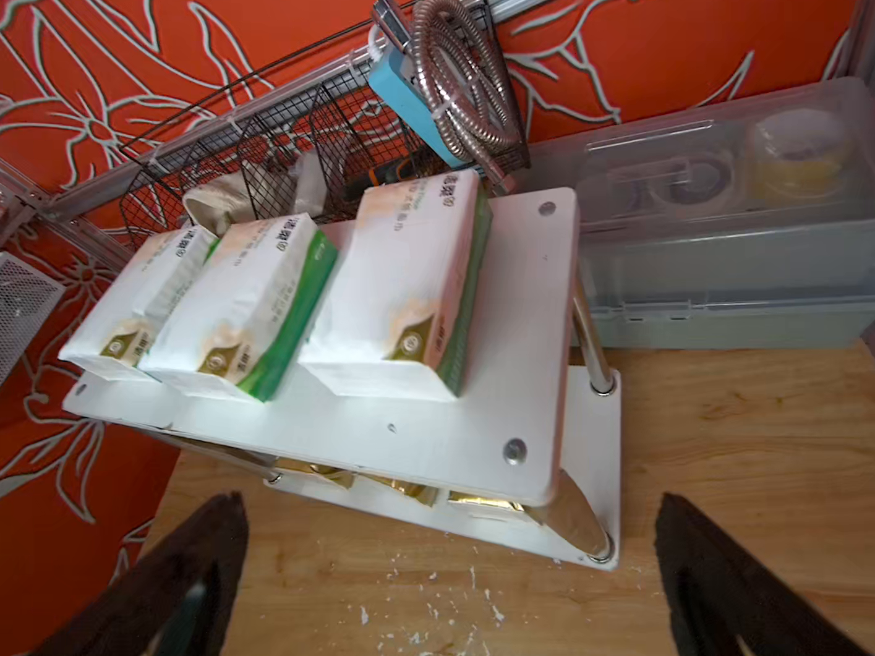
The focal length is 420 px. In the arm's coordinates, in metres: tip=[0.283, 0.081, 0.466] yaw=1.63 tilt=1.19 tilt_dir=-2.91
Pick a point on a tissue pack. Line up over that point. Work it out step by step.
Tissue pack: at (388, 343)
Spot straight below the gripper: (636, 627)
Error right in the picture ≈ -0.064 m
Error up in the picture ≈ 0.092 m
Picture right, in the arm's axes = (cos(yaw), sin(yaw)) = (cos(1.63), sin(1.63)) = (-0.059, 0.998)
Picture up, in the arm's axes = (-sin(yaw), cos(yaw)) = (-0.998, -0.059)
Move = error right * picture right + error up * picture up = -0.064 * (-0.059, 0.998) + 0.092 * (-0.998, -0.059) = (-0.088, -0.069) m
Goal = tip + move = (0.283, 0.081) + (-0.088, -0.069) = (0.195, 0.012) m
Distance to move = sqrt((-0.088)^2 + (-0.069)^2) = 0.112 m
Lined up before moving (within 0.02 m)? 0.112 >= 0.02, so no
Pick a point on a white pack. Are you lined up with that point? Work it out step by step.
White pack: at (107, 345)
Spot straight below the gripper: (636, 627)
Error right in the picture ≈ -0.334 m
Error up in the picture ≈ 0.153 m
Picture right, in the arm's axes = (cos(yaw), sin(yaw)) = (cos(1.63), sin(1.63)) = (-0.059, 0.998)
Picture up, in the arm's axes = (-sin(yaw), cos(yaw)) = (-0.998, -0.059)
Move = error right * picture right + error up * picture up = -0.334 * (-0.059, 0.998) + 0.153 * (-0.998, -0.059) = (-0.133, -0.342) m
Goal = tip + move = (0.283, 0.081) + (-0.133, -0.342) = (0.150, -0.261) m
Distance to move = sqrt((-0.133)^2 + (-0.342)^2) = 0.367 m
Lined up (within 0.02 m)? 0.367 >= 0.02, so no
